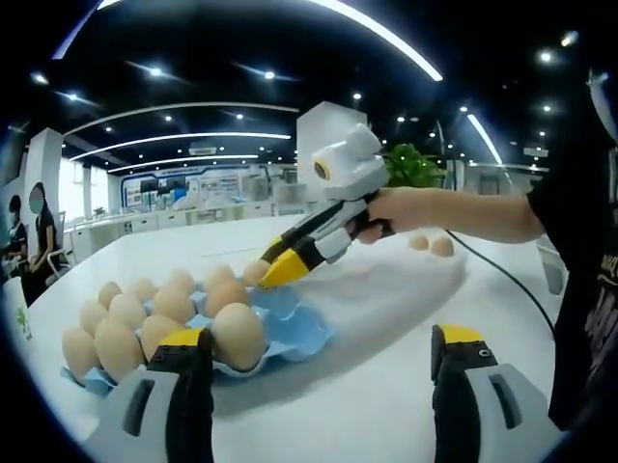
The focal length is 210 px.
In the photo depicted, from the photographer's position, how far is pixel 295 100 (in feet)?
10.95

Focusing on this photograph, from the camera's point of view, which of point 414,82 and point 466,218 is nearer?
point 466,218

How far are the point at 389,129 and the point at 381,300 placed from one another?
16.700 feet

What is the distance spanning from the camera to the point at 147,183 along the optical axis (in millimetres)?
3946

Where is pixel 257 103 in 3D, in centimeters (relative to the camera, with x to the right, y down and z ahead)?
(-118.6, -258.2, 329.8)

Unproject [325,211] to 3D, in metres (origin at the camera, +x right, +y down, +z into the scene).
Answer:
(0.010, -0.029, 0.252)

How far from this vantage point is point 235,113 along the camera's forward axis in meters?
3.58

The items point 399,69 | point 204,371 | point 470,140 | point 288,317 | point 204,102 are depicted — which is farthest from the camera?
point 470,140

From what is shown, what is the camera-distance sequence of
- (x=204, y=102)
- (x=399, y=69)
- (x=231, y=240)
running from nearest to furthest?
(x=231, y=240)
(x=399, y=69)
(x=204, y=102)

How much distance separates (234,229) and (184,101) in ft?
12.36

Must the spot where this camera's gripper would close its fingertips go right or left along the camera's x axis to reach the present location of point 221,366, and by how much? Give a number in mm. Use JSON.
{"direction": "left", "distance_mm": 55}

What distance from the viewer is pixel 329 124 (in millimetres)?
3168

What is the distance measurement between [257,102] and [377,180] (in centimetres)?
415.6

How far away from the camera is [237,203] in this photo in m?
2.91

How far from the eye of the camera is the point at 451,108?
284.3 cm

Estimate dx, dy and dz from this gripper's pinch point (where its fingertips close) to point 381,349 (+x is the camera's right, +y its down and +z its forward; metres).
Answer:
(0.057, 0.047, 0.025)

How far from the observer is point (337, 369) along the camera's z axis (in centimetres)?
13.1

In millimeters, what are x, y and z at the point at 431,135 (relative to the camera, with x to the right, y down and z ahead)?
(2883, -2534, 4184)

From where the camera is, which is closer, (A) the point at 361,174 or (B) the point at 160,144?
(A) the point at 361,174

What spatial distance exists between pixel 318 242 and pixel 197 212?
8.930 feet

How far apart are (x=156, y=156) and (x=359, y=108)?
566.1cm

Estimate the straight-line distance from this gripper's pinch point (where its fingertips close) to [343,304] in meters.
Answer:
0.06

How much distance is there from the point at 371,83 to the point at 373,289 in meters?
3.76

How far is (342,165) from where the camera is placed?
202 millimetres

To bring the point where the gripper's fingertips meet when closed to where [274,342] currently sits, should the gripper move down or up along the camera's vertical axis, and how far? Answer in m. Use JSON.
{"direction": "down", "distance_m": 0.021}

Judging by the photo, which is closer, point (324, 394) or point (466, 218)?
point (324, 394)

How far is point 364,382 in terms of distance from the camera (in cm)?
11.6
